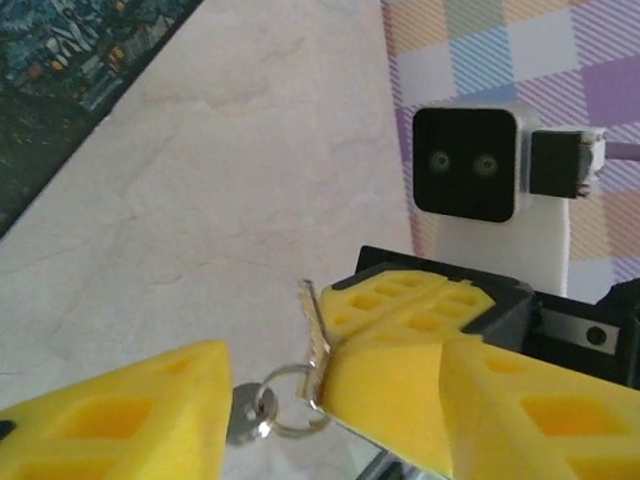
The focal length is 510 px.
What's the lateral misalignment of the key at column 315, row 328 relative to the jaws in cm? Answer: left 0.5 cm
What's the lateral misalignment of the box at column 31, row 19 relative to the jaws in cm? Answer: left 11.6 cm
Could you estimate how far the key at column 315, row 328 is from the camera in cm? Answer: 12.8 cm
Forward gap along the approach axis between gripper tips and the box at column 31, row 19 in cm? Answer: 13.1 cm
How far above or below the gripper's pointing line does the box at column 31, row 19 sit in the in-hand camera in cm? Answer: up 4.2 cm
